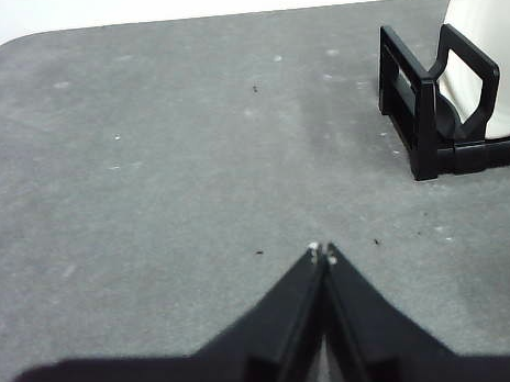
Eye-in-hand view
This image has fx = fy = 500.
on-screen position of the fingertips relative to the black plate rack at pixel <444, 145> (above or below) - below
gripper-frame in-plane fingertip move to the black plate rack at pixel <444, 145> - right 0.089 metres; down 0.047 metres
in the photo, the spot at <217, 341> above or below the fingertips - below
